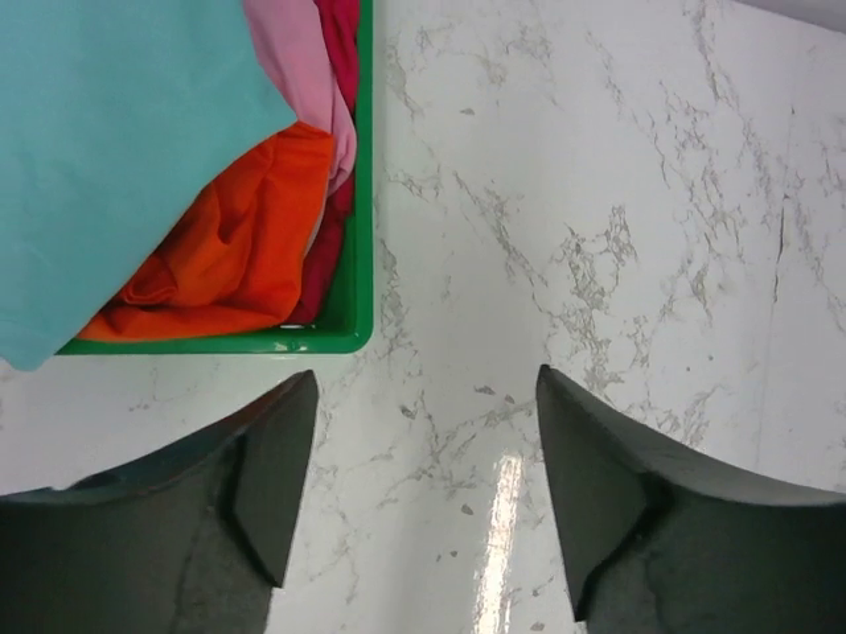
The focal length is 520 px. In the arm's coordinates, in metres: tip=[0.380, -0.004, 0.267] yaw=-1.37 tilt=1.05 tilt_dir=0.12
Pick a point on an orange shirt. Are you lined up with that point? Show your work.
Orange shirt: at (238, 251)
Where the gripper would land if lowered vertically: (385, 398)
Error right in the image ~ -0.093 m
Error up in the image ~ 0.085 m
Image right, in the arm's axes = (cos(yaw), sin(yaw)) = (cos(-1.37), sin(-1.37)) = (0.199, -0.980)
Image up, in the arm's axes = (-sin(yaw), cos(yaw)) = (0.980, 0.199)
Move = error right * image right + error up * image up = -0.093 * (0.199, -0.980) + 0.085 * (0.980, 0.199) = (0.065, 0.108) m
New position = tip + move = (0.380, -0.004) + (0.065, 0.108) = (0.445, 0.104) m
Length of the move = sqrt(0.065**2 + 0.108**2) = 0.126 m
Lined up (within 0.02 m)? 0.126 >= 0.02, so no
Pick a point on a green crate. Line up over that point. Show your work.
Green crate: at (198, 346)
Where the gripper would land if lowered vertically: (385, 398)
Error right in the image ~ -0.119 m
Error up in the image ~ 0.030 m
Image right, in the arm's axes = (cos(yaw), sin(yaw)) = (cos(-1.37), sin(-1.37)) = (0.199, -0.980)
Image up, in the arm's axes = (-sin(yaw), cos(yaw)) = (0.980, 0.199)
Move = error right * image right + error up * image up = -0.119 * (0.199, -0.980) + 0.030 * (0.980, 0.199) = (0.006, 0.123) m
New position = tip + move = (0.380, -0.004) + (0.006, 0.123) = (0.386, 0.119) m
Length of the move = sqrt(0.006**2 + 0.123**2) = 0.123 m
Lined up before the move (within 0.02 m)? 0.123 >= 0.02, so no
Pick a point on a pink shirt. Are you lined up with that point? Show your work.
Pink shirt: at (298, 66)
Where the gripper would land if lowered vertically: (385, 398)
Error right in the image ~ -0.062 m
Error up in the image ~ 0.208 m
Image right, in the arm's axes = (cos(yaw), sin(yaw)) = (cos(-1.37), sin(-1.37)) = (0.199, -0.980)
Image up, in the arm's axes = (-sin(yaw), cos(yaw)) = (0.980, 0.199)
Move = error right * image right + error up * image up = -0.062 * (0.199, -0.980) + 0.208 * (0.980, 0.199) = (0.192, 0.102) m
New position = tip + move = (0.380, -0.004) + (0.192, 0.102) = (0.572, 0.098) m
Length of the move = sqrt(0.192**2 + 0.102**2) = 0.217 m
Lined up (within 0.02 m)? 0.217 >= 0.02, so no
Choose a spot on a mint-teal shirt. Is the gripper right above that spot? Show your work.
Mint-teal shirt: at (106, 159)
Where the gripper would land if lowered vertically: (385, 398)
Error right in the image ~ -0.149 m
Error up in the image ~ 0.119 m
Image right, in the arm's axes = (cos(yaw), sin(yaw)) = (cos(-1.37), sin(-1.37)) = (0.199, -0.980)
Image up, in the arm's axes = (-sin(yaw), cos(yaw)) = (0.980, 0.199)
Move = error right * image right + error up * image up = -0.149 * (0.199, -0.980) + 0.119 * (0.980, 0.199) = (0.087, 0.170) m
New position = tip + move = (0.380, -0.004) + (0.087, 0.170) = (0.467, 0.166) m
Length of the move = sqrt(0.087**2 + 0.170**2) = 0.191 m
Lined up (within 0.02 m)? 0.191 >= 0.02, so no
